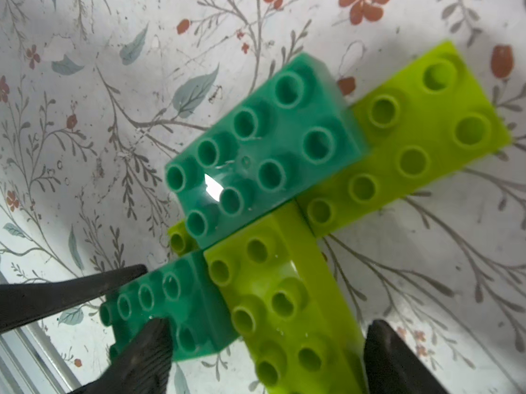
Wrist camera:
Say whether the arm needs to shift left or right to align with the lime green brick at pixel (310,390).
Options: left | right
right

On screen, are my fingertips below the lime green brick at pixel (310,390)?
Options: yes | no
no

